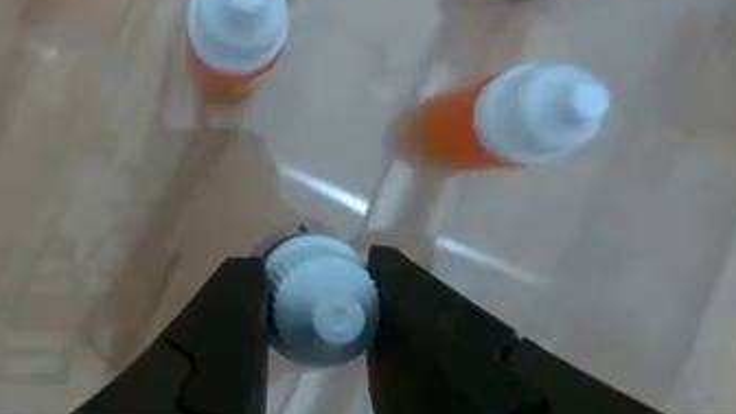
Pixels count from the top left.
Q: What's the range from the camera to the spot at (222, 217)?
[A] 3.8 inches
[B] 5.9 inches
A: B
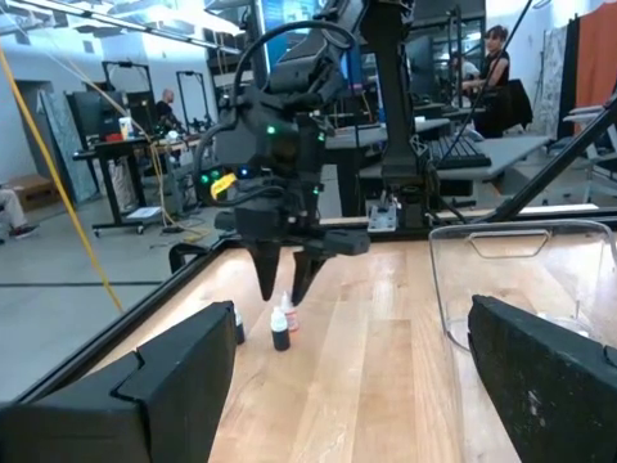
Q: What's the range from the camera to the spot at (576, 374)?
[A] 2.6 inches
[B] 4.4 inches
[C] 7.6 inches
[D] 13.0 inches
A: A
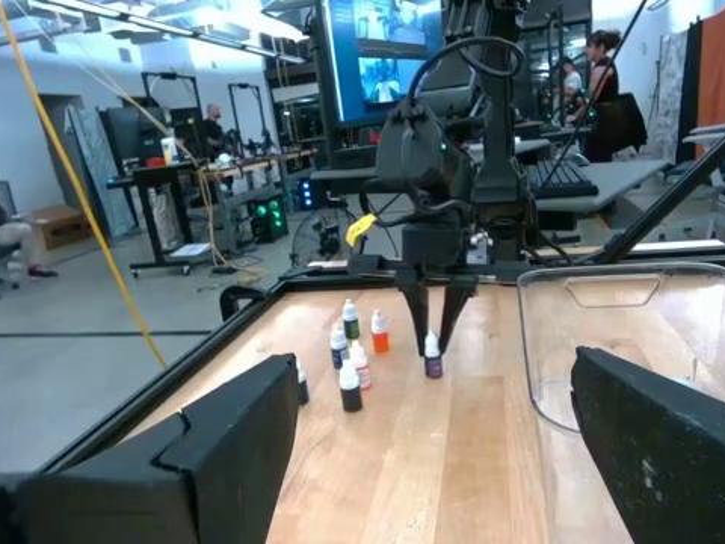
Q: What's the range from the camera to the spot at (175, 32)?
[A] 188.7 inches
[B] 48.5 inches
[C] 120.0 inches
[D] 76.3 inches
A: A
